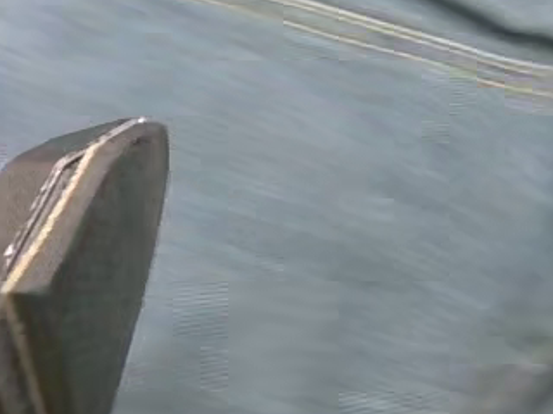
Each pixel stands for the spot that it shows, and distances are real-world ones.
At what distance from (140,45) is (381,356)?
119mm

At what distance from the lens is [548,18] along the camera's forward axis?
223mm

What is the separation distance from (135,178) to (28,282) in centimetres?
2.7

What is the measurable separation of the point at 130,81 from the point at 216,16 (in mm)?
38

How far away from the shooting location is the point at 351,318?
0.187 metres

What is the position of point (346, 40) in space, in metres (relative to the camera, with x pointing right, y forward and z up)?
(0.023, 0.223, 0.056)

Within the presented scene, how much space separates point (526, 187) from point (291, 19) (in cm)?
9.4

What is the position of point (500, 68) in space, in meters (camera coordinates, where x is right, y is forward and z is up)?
(0.075, 0.219, 0.046)

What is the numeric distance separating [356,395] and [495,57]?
11.9cm

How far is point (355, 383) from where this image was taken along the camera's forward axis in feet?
0.591

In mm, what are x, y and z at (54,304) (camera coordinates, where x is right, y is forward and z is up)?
(-21, 67, -9)

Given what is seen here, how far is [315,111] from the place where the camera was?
213mm

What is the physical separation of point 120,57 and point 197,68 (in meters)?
0.024

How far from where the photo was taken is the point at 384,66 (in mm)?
219

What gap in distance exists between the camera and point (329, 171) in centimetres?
20.6

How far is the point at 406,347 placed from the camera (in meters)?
0.184

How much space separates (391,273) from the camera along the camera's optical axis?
193mm

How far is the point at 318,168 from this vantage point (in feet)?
0.677
